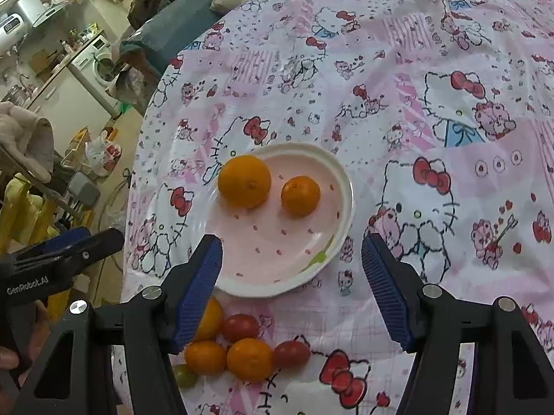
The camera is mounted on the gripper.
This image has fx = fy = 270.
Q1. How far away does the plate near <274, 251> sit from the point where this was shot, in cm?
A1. roughly 28.7cm

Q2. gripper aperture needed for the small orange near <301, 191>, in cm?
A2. roughly 4.2cm

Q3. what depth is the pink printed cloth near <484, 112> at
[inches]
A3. roughly 10.3in

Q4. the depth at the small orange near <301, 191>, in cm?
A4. roughly 28.7cm

